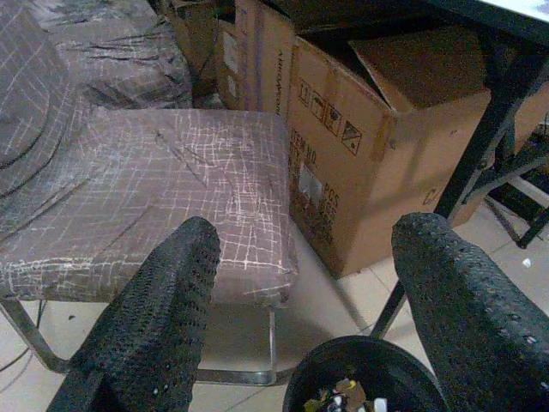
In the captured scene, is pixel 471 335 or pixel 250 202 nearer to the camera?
pixel 471 335

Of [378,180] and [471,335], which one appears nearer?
[471,335]

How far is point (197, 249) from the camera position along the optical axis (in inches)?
3.42

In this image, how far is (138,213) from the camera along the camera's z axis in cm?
51.4

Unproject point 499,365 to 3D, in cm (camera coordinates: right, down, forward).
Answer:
(3.8, 2.7, 5.9)

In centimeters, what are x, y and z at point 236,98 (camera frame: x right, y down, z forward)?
(-14.2, -37.3, 122.0)

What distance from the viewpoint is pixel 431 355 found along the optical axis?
8.1 cm

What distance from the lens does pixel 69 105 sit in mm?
645

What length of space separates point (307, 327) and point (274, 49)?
2.238 feet

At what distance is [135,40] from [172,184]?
52.3 centimetres

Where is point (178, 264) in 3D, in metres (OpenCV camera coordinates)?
(-0.021, 0.013, 0.075)

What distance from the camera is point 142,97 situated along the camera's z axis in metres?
0.813

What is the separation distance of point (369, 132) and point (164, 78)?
1.618ft

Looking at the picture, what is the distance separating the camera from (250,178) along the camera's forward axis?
1.868ft

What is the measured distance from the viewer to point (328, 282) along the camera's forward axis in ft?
3.061

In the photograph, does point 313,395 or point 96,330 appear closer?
point 96,330

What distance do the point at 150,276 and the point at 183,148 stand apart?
58.0cm

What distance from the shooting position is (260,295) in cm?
45.7

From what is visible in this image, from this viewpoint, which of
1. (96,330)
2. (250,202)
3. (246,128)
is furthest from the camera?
(246,128)

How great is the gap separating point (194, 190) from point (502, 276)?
514mm

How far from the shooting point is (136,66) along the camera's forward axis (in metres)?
0.802

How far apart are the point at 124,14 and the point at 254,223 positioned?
0.835 metres

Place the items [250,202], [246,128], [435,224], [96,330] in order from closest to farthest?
[96,330], [435,224], [250,202], [246,128]
